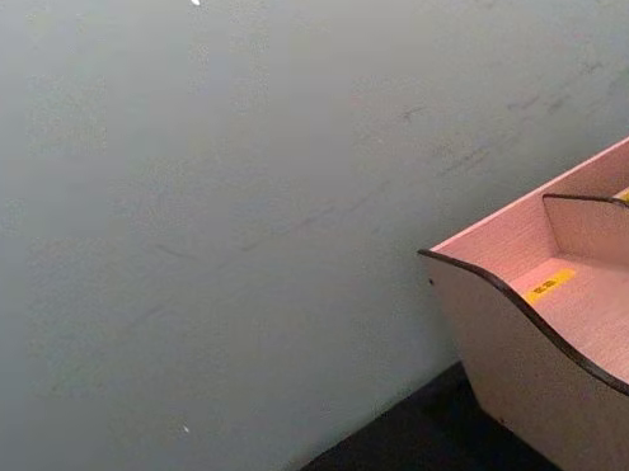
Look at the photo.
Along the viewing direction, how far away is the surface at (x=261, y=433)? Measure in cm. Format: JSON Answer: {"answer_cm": 47.3}
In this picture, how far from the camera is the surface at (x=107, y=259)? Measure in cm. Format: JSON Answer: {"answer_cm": 40.5}
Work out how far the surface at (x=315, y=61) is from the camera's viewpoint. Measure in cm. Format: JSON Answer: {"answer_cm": 42.1}
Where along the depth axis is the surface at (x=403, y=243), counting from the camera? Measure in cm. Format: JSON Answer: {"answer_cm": 47.7}
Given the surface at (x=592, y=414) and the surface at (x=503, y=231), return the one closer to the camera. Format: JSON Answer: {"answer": "surface at (x=592, y=414)"}
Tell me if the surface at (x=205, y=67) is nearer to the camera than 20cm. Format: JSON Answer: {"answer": false}
